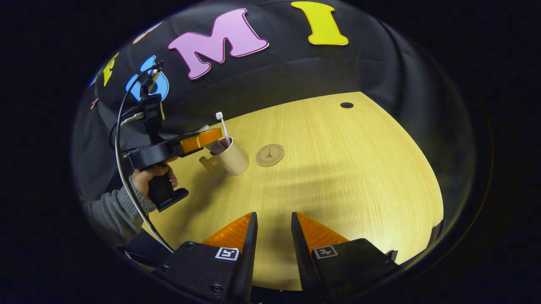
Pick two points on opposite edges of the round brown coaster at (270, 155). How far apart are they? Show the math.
Real size ≈ 9.1 cm
Edge pixels: (256, 162), (283, 147)
Size in the image = sqrt((283 - 256)^2 + (162 - 147)^2) = 31 px
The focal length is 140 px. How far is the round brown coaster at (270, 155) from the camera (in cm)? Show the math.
Depth = focal length * real size / size in the image = 140 * 9.1 / 31 = 41.1 cm
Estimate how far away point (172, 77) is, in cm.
39.3
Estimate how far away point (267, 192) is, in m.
0.307
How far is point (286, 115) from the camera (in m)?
0.532
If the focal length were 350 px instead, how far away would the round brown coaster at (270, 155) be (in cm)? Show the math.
Depth = focal length * real size / size in the image = 350 * 9.1 / 31 = 102.7 cm
